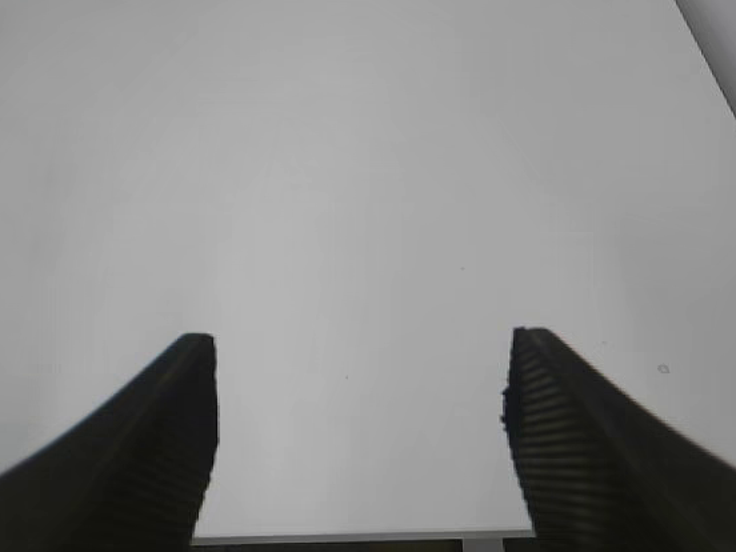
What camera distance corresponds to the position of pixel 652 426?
87 mm

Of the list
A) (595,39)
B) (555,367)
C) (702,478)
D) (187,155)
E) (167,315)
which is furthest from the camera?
(595,39)

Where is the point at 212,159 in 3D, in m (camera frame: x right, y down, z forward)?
(-0.110, -0.083, 0.461)

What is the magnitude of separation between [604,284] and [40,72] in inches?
17.46

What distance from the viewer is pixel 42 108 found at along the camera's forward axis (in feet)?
1.59

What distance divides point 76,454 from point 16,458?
1.021ft

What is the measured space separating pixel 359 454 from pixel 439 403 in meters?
0.05

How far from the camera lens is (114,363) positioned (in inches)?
14.78

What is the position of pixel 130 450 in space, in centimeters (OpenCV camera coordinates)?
(-2.9, 2.1, 8.2)

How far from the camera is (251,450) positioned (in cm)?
35.0

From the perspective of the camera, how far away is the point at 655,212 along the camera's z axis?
444mm

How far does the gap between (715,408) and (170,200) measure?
35.6cm

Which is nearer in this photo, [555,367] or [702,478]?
[702,478]

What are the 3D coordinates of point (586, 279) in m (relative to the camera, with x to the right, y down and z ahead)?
(0.137, 0.002, 0.413)

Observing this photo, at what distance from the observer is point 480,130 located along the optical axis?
48.4 centimetres

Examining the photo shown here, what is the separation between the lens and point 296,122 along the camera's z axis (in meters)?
0.48

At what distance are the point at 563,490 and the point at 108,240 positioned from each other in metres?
0.38

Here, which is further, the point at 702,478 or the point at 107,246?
the point at 107,246

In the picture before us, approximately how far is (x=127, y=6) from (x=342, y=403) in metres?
0.40

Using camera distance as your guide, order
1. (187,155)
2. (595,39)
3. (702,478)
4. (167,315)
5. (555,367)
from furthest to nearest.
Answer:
(595,39) > (187,155) > (167,315) > (555,367) > (702,478)

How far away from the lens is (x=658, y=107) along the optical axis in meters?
0.50

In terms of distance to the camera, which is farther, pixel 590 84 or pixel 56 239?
pixel 590 84

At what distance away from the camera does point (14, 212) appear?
431 millimetres
